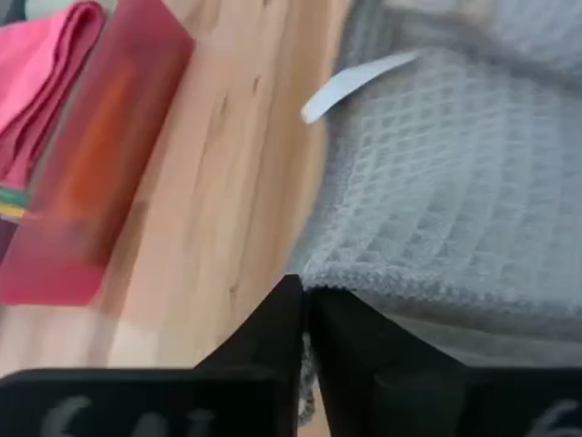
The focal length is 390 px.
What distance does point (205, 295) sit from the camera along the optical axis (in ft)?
0.698

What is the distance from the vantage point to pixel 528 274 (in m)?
0.107

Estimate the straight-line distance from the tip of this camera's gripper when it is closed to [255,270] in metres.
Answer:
0.093

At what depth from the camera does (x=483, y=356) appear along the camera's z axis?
0.105 metres

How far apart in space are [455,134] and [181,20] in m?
0.317

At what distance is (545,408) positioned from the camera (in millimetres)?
37

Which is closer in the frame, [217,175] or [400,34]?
[400,34]

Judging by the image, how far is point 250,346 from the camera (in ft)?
0.211

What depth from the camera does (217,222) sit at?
228mm

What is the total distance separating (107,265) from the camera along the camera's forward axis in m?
0.283

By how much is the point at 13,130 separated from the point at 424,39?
0.248 m

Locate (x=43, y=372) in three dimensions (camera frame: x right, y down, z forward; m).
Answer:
(-0.023, 0.014, 0.034)

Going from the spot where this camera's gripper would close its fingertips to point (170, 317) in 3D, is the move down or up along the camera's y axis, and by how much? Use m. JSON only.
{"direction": "down", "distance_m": 0.037}

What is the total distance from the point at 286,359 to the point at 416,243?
0.062m

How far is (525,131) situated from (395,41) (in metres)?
0.062

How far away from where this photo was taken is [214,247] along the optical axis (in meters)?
0.223

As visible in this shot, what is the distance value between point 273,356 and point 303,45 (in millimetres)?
222

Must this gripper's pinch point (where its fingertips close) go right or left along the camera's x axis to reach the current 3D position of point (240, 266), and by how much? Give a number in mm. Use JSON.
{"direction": "left", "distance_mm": 30}

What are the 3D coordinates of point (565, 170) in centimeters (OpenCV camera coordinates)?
(8.3, -1.4, 12.4)

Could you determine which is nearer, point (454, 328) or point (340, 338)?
point (340, 338)

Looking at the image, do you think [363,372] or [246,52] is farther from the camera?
[246,52]

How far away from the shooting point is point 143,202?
28.3cm

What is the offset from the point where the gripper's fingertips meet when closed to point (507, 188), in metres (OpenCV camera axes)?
(0.062, -0.029, 0.012)

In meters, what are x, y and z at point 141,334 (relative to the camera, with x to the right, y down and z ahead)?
(-0.091, 0.070, 0.231)

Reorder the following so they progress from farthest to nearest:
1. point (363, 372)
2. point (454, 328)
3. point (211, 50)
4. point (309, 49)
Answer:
point (211, 50)
point (309, 49)
point (454, 328)
point (363, 372)

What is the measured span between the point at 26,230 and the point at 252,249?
0.156 metres

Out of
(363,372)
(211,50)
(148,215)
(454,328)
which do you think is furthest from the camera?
(211,50)
